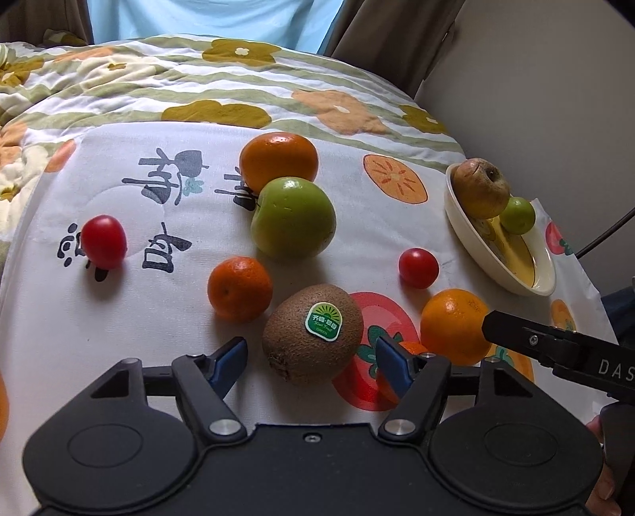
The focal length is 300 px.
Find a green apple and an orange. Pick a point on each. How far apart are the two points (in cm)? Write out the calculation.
Green apple: at (294, 217), depth ≈ 17.5 cm
Orange: at (239, 283), depth ≈ 15.4 cm
Gap across the image ≈ 4.8 cm
Depth gap = 17.5 − 15.4 = 2.1 cm
Distance = √(gap across the image² + depth gap²) = √(4.8² + 2.1²) = 5.2 cm
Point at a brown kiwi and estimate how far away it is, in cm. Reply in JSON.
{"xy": [305, 359], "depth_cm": 14.0}
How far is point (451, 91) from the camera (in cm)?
108.3
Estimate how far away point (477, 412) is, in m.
0.062
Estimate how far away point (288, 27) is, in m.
1.098
